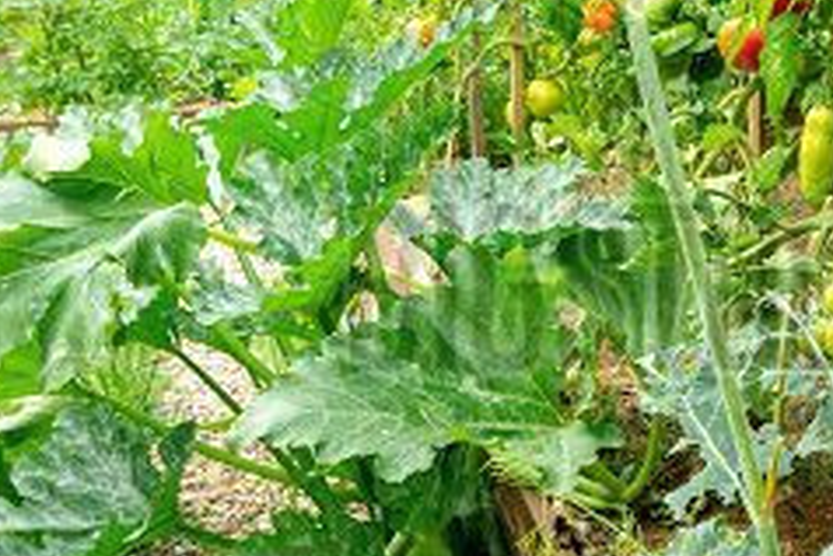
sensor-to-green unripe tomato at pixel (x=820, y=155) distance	7.4 feet.
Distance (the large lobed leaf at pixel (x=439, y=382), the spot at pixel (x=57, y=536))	1.3 feet.
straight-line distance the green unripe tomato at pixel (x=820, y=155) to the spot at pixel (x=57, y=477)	2.4 feet.
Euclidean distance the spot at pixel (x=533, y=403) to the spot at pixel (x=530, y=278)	0.4 feet.
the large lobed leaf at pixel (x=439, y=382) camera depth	7.3 feet.
